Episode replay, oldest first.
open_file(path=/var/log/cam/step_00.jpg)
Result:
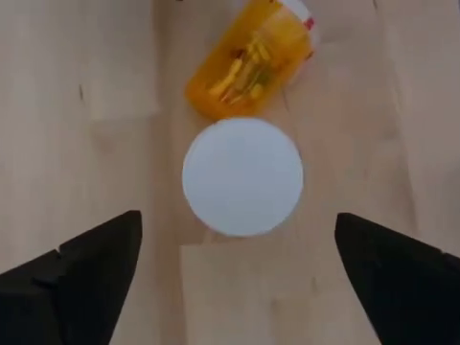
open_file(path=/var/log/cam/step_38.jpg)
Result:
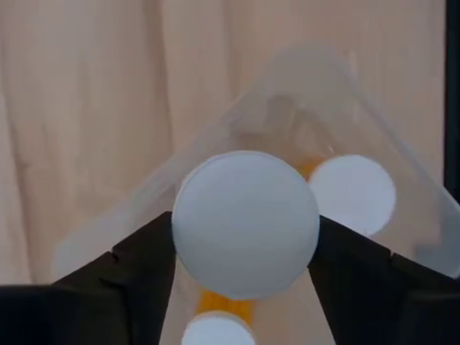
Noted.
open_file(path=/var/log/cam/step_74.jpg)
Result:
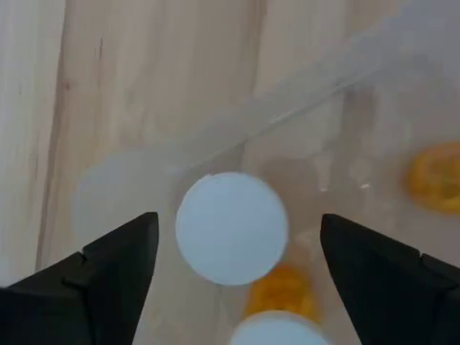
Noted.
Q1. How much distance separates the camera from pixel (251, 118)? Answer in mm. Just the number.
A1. 200

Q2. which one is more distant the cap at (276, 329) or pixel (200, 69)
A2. pixel (200, 69)

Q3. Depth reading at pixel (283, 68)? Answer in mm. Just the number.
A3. 197

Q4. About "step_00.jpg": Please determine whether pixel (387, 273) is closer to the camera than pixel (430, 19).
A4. yes

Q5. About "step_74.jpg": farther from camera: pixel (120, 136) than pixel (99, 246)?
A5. yes

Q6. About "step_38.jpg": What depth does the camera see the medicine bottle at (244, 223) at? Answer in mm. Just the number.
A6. 93

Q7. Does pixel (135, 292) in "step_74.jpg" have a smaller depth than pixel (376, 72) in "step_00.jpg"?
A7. yes

